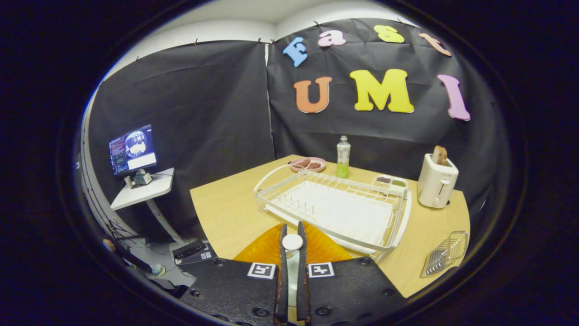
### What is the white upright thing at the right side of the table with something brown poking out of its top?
It is a toaster with what looks like a slice of bread in it.

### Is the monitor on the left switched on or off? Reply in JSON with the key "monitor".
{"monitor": "on"}

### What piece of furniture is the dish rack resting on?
a wooden table

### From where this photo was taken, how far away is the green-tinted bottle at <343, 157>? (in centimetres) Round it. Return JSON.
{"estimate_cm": 62}

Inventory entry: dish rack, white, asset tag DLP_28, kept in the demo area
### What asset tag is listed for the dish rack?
DLP_28

